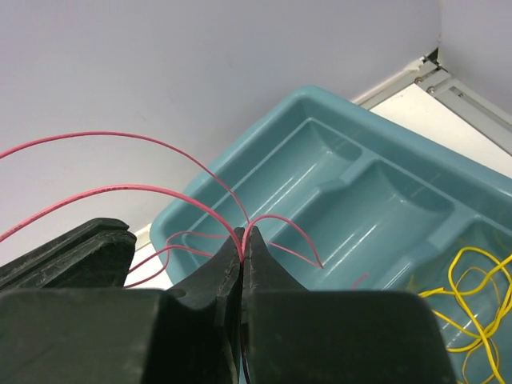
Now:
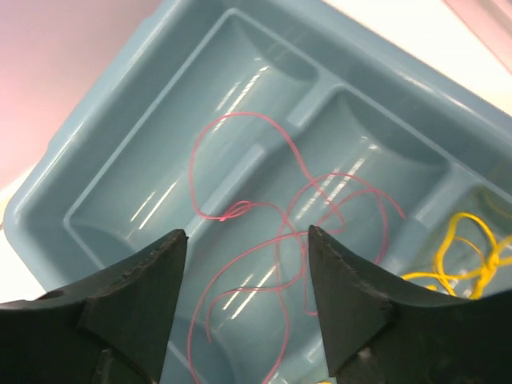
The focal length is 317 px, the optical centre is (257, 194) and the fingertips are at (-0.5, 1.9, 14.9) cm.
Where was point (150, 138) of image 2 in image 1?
[245, 191]
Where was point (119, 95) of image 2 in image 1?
[233, 161]
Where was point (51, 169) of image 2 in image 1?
[186, 198]
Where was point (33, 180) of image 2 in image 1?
[174, 203]
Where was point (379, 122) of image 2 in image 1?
[402, 180]
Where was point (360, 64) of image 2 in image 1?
[391, 144]
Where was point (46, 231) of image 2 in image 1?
[173, 239]
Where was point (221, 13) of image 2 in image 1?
[303, 119]
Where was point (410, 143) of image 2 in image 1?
[425, 194]
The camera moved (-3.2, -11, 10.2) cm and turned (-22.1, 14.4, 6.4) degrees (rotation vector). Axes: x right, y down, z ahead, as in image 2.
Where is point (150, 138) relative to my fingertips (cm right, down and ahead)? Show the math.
Same point in image 1: (245, 191)
Lens distortion: small
With the camera's turn undone = (245, 191) rotated by (22.1, -14.4, -6.4) degrees = (149, 65)
Parallax in y = 65 − 138 = -73 px
Pixels from centre = 65 − 194 = -129 px
Depth = (focal length × move down − pixels from centre × move ahead) / parallax = (317 × (-11) − (-129) × 10.2) / (-73) = (-3487 − (-1315.8)) / (-73) = -2171.2 / (-73) = 29.7 cm
Right of the camera = (x − centre x) × depth / focal length = (150 − 257) × 29.7 / 317 = -10.0 cm
Down from the camera = (y − centre y) × depth / focal length = (138 − 194) × 29.7 / 317 = -5.2 cm
Offset = (right, down, depth) − fingertips = (-10.0, -5.2, 29.7) − (-0.5, 1.9, 14.9) = (-9.5, -7.1, 14.8) cm
Would closing now pinch that exact spot? no
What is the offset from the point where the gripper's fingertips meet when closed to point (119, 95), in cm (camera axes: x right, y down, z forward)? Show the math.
Same point in image 1: (233, 161)
Lens distortion: small
With the camera's turn undone = (233, 161) rotated by (22.1, -14.4, -6.4) degrees = (128, 27)
Parallax in y = 27 − 95 = -68 px
Pixels from centre = 27 − 194 = -167 px
Depth = (focal length × move down − pixels from centre × move ahead) / parallax = (317 × (-11) − (-167) × 10.2) / (-68) = (-3487 − (-1703.4)) / (-68) = -1783.6 / (-68) = 26.2 cm
Right of the camera ≈ -11.6 cm
Down from the camera ≈ -8.3 cm
Offset = (right, down, depth) − fingertips = (-11.6, -8.3, 26.2) − (-0.5, 1.9, 14.9) = (-11.1, -10.2, 11.3) cm
Would closing now pinch that exact spot? no
